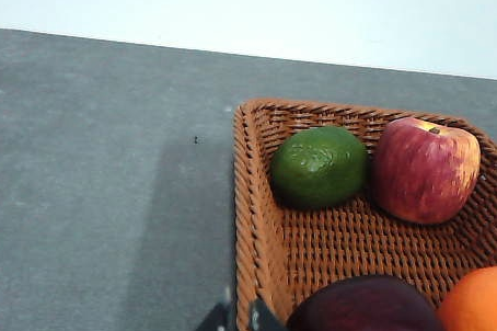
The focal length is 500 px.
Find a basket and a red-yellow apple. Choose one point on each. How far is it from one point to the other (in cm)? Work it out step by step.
Basket: at (290, 251), depth ≈ 32.3 cm
Red-yellow apple: at (424, 161), depth ≈ 32.7 cm
Gap in the image plane ≈ 10.6 cm
Depth gap = 32.7 - 32.3 = 0.4 cm
Total distance = sqrt(gap in the image plane^2 + depth gap^2) = sqrt(10.6^2 + 0.4^2) = 10.6 cm
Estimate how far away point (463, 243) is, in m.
0.349
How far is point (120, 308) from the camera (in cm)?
28.3
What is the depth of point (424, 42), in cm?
71.6
